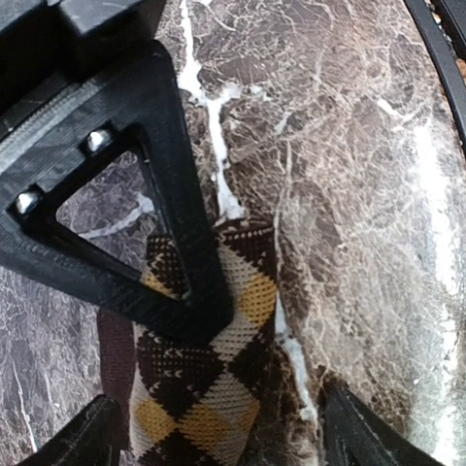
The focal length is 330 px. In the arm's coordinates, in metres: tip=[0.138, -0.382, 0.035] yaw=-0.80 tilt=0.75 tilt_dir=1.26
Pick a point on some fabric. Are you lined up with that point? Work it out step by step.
Fabric: at (195, 397)
Spot straight below the gripper: (223, 408)
Gap right in the picture ~ -0.006 m
Gap up in the picture ~ 0.004 m
Picture right, in the arm's axes = (cos(yaw), sin(yaw)) = (cos(-0.80), sin(-0.80)) = (0.697, -0.717)
Picture up, in the arm's axes = (-sin(yaw), cos(yaw)) = (0.717, 0.697)
Move = gap right * picture right + gap up * picture up = -0.006 * (0.697, -0.717) + 0.004 * (0.717, 0.697) = (-0.001, 0.007) m
New position = tip + move = (0.138, -0.382) + (-0.001, 0.007) = (0.137, -0.375) m
Length of the move = sqrt((-0.001)**2 + 0.007**2) = 0.007 m
Lined up (within 0.02 m)? 0.007 < 0.02, so yes
